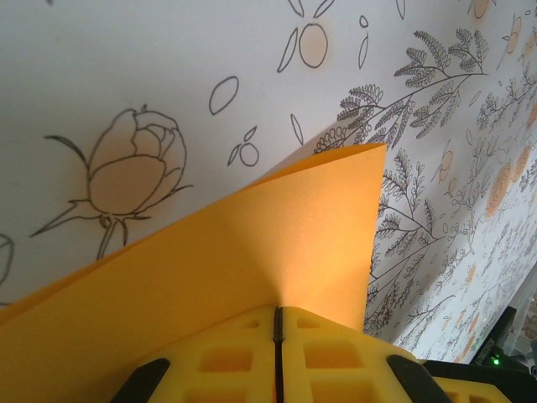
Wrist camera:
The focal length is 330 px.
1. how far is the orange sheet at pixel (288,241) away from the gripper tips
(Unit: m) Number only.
0.026
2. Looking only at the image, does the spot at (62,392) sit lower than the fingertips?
yes
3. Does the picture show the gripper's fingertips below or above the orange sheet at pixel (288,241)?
below
